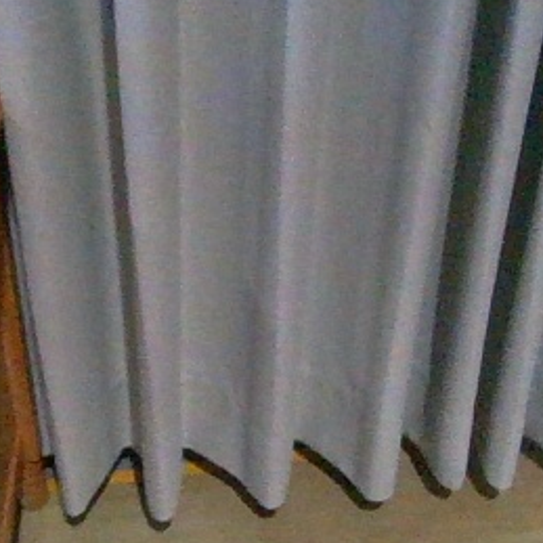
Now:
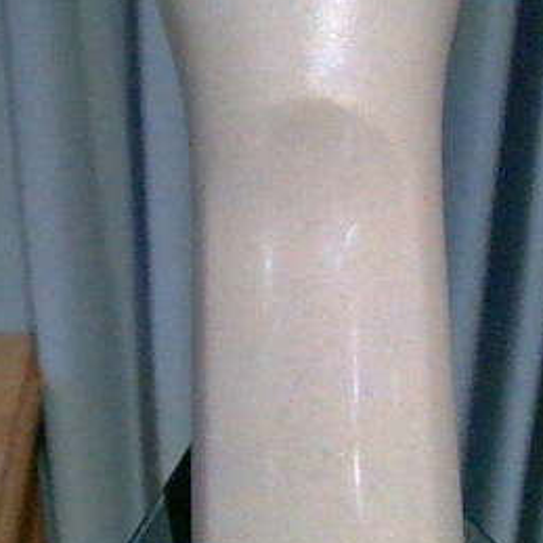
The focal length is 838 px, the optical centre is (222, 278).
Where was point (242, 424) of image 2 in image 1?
moved
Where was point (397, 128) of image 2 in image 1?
moved
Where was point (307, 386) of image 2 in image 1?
moved
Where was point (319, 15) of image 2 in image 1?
out of view
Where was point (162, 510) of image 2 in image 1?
on the gripper
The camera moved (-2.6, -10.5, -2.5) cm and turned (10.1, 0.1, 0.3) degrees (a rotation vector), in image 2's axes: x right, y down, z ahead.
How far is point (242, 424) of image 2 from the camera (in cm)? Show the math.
Match in image 1: it moved, so can't triangulate
Depth by eye ~ 7.2 cm
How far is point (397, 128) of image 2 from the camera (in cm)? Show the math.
Match in image 1: it moved, so can't triangulate
Depth by eye ~ 7.8 cm
